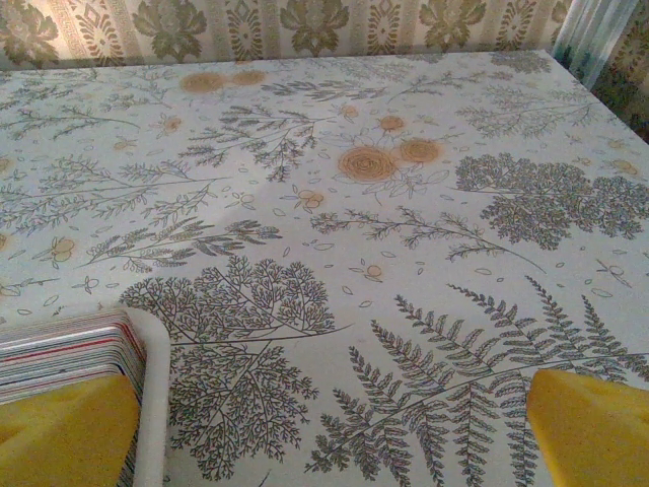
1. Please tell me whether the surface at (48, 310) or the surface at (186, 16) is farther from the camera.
It's the surface at (186, 16).
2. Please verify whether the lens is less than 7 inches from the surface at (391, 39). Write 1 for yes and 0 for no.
0
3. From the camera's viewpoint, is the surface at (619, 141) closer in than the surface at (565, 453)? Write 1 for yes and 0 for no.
0
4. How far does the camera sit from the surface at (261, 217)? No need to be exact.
Somewhere near 9 inches.
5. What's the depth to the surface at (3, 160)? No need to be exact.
Depth: 11 inches.
